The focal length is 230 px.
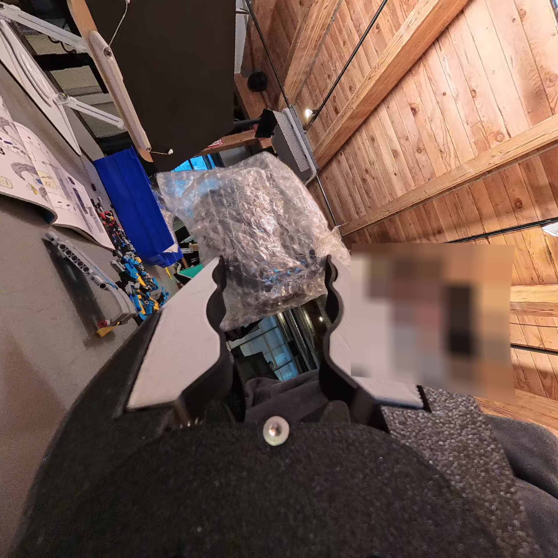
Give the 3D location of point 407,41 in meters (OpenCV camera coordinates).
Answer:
(1.070, -1.985, 1.956)

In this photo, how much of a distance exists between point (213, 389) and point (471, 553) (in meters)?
0.06

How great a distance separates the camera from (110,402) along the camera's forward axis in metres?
0.06

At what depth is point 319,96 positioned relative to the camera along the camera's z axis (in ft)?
11.68

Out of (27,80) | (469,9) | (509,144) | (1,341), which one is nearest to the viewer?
(1,341)

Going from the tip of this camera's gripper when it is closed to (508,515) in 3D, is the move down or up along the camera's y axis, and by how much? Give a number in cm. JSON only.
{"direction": "down", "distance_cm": 5.8}

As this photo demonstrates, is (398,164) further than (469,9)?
Yes

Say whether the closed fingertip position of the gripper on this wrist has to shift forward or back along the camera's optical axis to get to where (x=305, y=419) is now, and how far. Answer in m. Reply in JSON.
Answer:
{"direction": "forward", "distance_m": 0.235}

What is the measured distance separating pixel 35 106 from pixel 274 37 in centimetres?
510.9

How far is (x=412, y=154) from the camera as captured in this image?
8.651 feet

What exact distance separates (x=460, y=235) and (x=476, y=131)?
976 mm

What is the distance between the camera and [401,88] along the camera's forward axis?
97.66 inches

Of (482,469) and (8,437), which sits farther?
(8,437)

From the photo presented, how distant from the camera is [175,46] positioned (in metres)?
0.43

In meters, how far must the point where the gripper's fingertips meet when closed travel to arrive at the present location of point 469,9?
3.05

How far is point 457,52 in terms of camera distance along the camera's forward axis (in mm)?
1981

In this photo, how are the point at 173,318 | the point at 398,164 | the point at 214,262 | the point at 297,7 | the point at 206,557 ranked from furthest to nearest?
the point at 297,7
the point at 398,164
the point at 214,262
the point at 173,318
the point at 206,557

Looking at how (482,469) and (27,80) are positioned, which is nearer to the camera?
(482,469)

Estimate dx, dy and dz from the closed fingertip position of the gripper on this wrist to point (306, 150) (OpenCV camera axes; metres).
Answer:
(0.104, -0.479, 0.746)

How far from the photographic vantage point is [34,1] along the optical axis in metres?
1.92

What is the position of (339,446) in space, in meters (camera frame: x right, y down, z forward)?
(0.013, 0.035, 0.049)

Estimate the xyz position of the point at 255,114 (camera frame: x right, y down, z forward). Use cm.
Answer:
(-48.8, -339.1, 482.2)

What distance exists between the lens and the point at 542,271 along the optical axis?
2071 mm

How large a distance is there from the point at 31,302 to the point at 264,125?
3.318 feet

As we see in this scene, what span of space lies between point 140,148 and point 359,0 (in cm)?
354.0

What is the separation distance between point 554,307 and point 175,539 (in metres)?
2.98

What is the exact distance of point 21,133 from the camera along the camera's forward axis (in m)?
0.27
